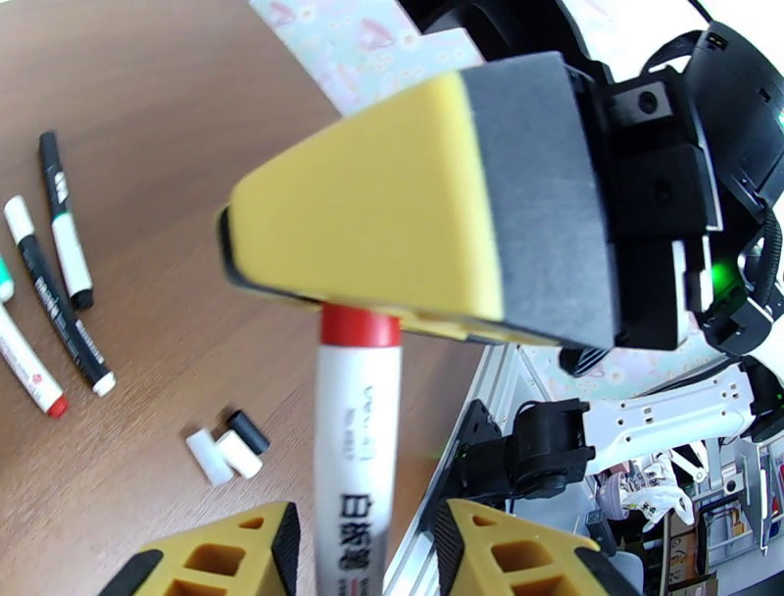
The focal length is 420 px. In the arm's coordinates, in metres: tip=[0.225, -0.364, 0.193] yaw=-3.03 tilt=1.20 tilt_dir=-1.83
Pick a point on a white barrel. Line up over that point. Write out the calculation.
White barrel: at (351, 441)
Where the gripper would land: (163, 513)
Offset right in the picture ≈ -0.026 m (measured in the arm's xy plane; from this camera angle, the point appears right of the landing spot)
Offset up in the picture ≈ 0.011 m
Picture right, in the arm's axes = (cos(yaw), sin(yaw)) = (cos(-3.03), sin(-3.03)) = (-0.994, -0.111)
Picture up, in the arm's axes = (-sin(yaw), cos(yaw)) = (0.111, -0.994)
Move = offset right × picture right + offset up × picture up = -0.026 × (-0.994, -0.111) + 0.011 × (0.111, -0.994) = (0.027, -0.008) m
Target = tip + move = (0.225, -0.364) + (0.027, -0.008) = (0.252, -0.372) m
Length of the move = √(0.027² + (-0.008)²) = 0.028 m
Already lined up (within 0.02 m)? 0.028 ≥ 0.02, so no
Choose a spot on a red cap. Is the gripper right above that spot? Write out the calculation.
Red cap: at (361, 325)
Where the gripper would land: (163, 513)
Offset right in the picture ≈ -0.033 m (measured in the arm's xy plane; from this camera angle, the point appears right of the landing spot)
Offset up in the picture ≈ 0.027 m
Picture right, in the arm's axes = (cos(yaw), sin(yaw)) = (cos(-3.03), sin(-3.03)) = (-0.994, -0.111)
Picture up, in the arm's axes = (-sin(yaw), cos(yaw)) = (0.111, -0.994)
Move = offset right × picture right + offset up × picture up = -0.033 × (-0.994, -0.111) + 0.027 × (0.111, -0.994) = (0.036, -0.023) m
Target = tip + move = (0.225, -0.364) + (0.036, -0.023) = (0.261, -0.387) m
Length of the move = √(0.036² + (-0.023)²) = 0.043 m
Lined up (within 0.02 m)? 0.043 ≥ 0.02, so no
